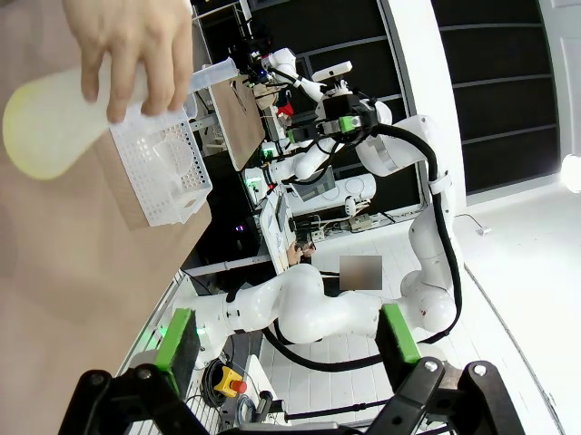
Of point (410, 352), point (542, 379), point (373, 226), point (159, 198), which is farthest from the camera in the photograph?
point (373, 226)

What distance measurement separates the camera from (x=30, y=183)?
31.8cm

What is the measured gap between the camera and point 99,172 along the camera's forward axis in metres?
0.47

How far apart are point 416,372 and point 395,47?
177.35 inches

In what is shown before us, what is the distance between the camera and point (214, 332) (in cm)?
78.2

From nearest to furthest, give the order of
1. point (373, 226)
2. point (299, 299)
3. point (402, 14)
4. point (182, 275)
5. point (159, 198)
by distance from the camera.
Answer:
point (159, 198), point (299, 299), point (182, 275), point (402, 14), point (373, 226)

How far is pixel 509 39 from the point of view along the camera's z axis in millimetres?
3432

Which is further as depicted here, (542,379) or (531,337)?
(531,337)

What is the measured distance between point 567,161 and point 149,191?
315.7cm

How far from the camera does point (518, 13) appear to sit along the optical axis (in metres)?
3.21

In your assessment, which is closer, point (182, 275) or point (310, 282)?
point (310, 282)

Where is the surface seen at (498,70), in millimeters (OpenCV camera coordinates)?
(3018, -2212, 3686)

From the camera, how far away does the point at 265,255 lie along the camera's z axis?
2015 mm

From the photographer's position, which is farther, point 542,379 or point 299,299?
point 542,379

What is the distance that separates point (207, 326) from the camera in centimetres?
77.6

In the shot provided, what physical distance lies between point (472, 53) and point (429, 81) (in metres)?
0.84

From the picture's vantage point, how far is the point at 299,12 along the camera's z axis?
3.68 m

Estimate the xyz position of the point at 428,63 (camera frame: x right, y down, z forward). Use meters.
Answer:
(1.825, -2.091, 3.681)

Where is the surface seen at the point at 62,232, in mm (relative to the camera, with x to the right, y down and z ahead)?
(-303, 12, 365)

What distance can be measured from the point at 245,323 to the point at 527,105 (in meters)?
5.33

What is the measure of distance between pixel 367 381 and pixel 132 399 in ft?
10.11

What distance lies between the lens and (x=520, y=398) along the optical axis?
190.7 cm

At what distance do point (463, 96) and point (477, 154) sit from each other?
945 millimetres
